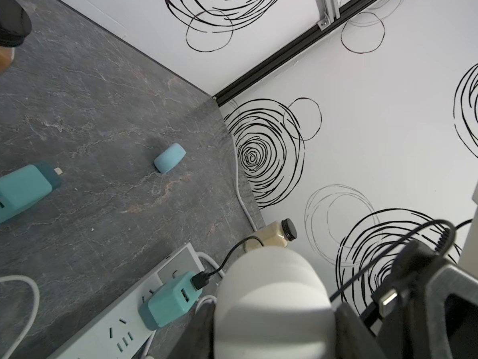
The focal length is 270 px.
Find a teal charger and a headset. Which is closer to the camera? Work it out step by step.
Teal charger: at (168, 304), depth ≈ 25.2 cm
Headset: at (273, 311), depth ≈ 8.1 cm
Depths: 8.1 < 25.2
Closer to the camera: headset
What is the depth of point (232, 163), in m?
0.712
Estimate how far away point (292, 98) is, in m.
0.811
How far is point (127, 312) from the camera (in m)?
0.250
